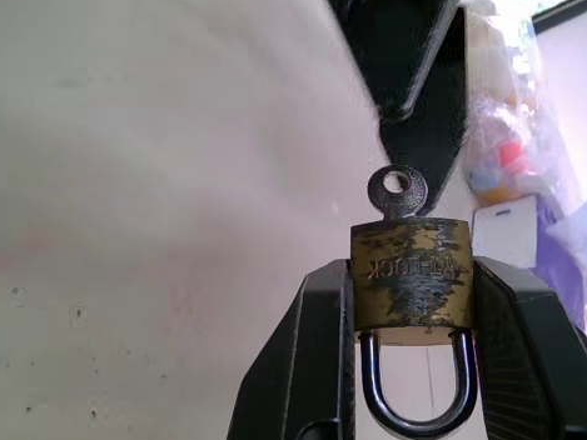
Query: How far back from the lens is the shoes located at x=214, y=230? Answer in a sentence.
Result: I can't tell, because I don't see any shoes.
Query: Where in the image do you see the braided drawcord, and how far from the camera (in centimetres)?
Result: I'd need a view that shows the braided drawcord, and this one doesn't.
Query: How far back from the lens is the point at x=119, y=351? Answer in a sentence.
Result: I'd estimate 14.6 centimeters.
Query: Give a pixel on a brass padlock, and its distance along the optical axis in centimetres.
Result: x=412, y=275, 8.9 centimeters
